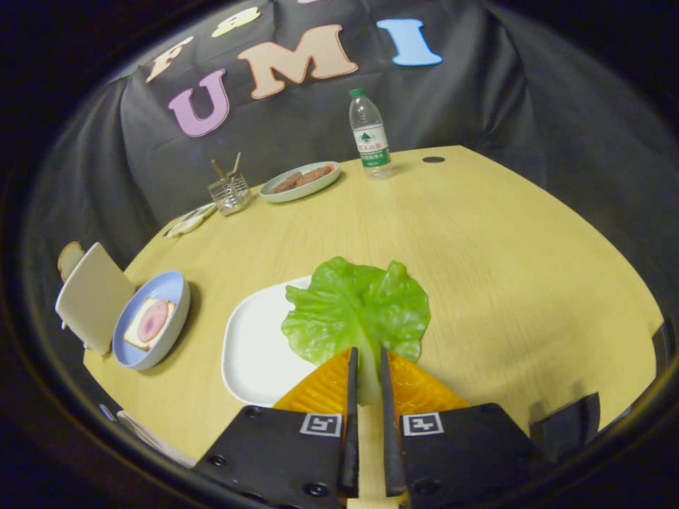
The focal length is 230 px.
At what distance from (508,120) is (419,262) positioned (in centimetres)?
80.1

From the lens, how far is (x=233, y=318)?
225 mm

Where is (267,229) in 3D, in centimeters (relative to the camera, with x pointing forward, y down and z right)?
(41.7, -5.4, -13.5)

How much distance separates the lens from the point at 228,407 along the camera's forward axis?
0.15m

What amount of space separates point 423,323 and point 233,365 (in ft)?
0.58

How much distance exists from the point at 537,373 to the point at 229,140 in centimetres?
105.6

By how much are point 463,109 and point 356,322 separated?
2.665 ft

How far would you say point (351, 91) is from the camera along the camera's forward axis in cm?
34.9

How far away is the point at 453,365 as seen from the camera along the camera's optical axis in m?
0.13

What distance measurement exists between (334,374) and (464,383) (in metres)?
0.09

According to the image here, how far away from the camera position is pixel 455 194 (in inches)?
13.11

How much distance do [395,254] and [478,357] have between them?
15.6cm

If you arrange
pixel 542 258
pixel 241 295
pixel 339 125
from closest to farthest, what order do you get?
pixel 542 258 → pixel 241 295 → pixel 339 125

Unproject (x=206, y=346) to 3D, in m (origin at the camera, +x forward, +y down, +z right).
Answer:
(0.219, 0.119, -0.162)

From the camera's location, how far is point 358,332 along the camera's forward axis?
163mm

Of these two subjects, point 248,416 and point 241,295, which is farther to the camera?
point 241,295

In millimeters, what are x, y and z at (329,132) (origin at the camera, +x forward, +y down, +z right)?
(714, -493, -50)

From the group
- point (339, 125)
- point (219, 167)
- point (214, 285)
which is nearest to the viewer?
point (214, 285)

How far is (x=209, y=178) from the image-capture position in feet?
2.72

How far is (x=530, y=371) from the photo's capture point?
3.98 inches

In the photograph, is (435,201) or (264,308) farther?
(435,201)

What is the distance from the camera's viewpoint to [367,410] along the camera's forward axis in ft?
0.41

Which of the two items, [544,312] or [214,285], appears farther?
[214,285]
